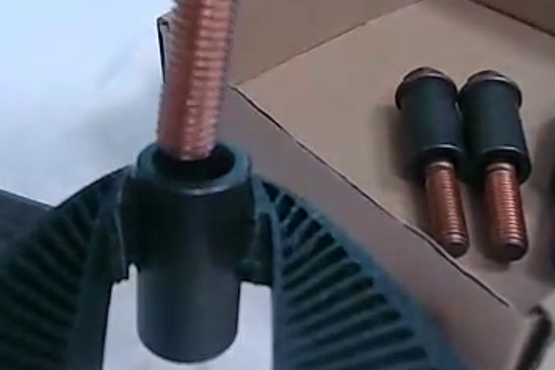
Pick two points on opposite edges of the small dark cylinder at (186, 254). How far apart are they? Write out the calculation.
Actual size: about 1.8 cm
Edge pixels: (135, 254), (240, 254)
Size in pixels = 240 - 135 = 105 px
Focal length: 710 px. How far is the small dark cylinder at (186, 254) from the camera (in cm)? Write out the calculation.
Distance = focal length * actual size / size in pixels = 710 * 1.8 / 105 = 12.2 cm
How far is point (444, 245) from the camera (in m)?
0.208
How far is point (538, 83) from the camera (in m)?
0.281
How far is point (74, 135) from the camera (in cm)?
28.0
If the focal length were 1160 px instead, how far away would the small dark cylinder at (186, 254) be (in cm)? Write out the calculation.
Distance = focal length * actual size / size in pixels = 1160 * 1.8 / 105 = 19.9 cm
